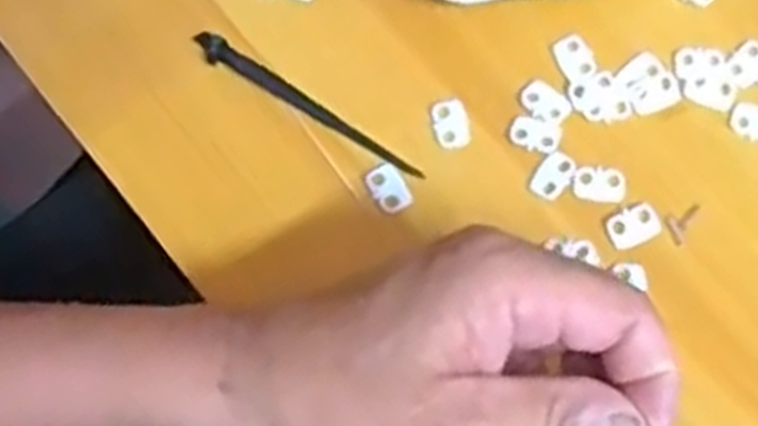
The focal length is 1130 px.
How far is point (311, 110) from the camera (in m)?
0.428
